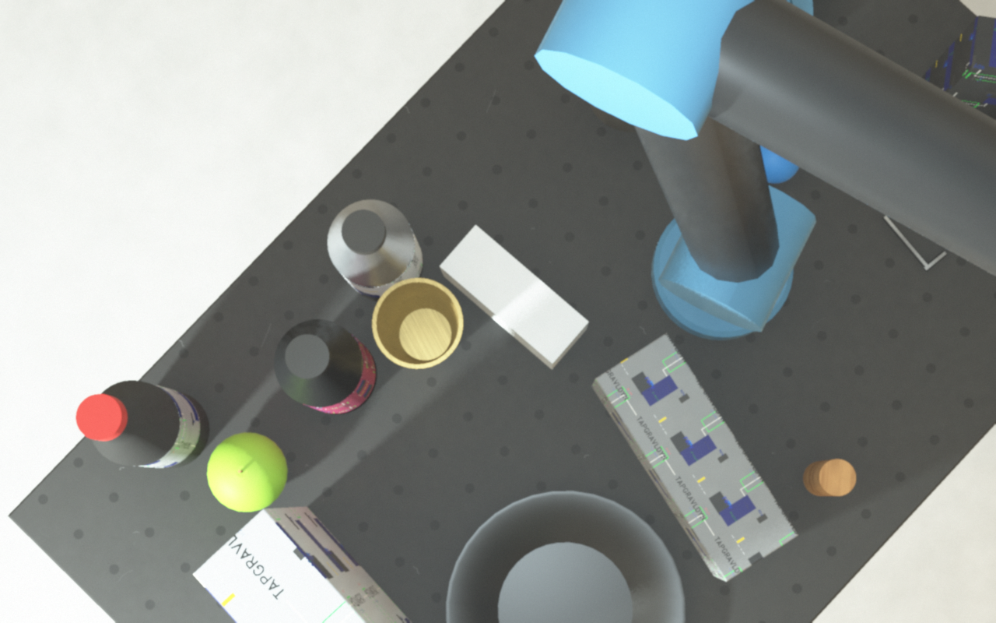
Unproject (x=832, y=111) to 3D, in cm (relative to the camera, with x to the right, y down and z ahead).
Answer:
(14.7, -8.8, 78.2)

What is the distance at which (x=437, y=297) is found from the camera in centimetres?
133.0

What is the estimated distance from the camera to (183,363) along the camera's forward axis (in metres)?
1.389

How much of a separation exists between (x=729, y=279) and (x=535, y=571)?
11.69 inches

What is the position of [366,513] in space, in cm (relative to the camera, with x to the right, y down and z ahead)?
(-10.1, 15.6, 137.4)

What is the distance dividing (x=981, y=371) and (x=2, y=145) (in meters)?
1.263

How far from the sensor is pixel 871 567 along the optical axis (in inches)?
81.46

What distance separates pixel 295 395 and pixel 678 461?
27.8 centimetres

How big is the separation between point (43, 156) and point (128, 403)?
102.8cm

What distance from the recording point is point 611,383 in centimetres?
128.6

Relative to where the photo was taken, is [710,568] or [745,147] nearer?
[745,147]

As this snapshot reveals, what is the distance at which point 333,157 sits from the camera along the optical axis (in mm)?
2133

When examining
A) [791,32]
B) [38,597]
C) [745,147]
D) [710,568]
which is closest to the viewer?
[791,32]

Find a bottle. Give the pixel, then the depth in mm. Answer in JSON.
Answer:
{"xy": [373, 248], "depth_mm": 1220}

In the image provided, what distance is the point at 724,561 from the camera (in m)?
1.271

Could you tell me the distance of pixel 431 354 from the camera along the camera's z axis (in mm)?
1381

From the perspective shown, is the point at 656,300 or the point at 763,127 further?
the point at 656,300

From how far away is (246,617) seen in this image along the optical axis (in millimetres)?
1149

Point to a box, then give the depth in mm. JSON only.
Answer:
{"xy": [693, 459], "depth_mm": 1279}
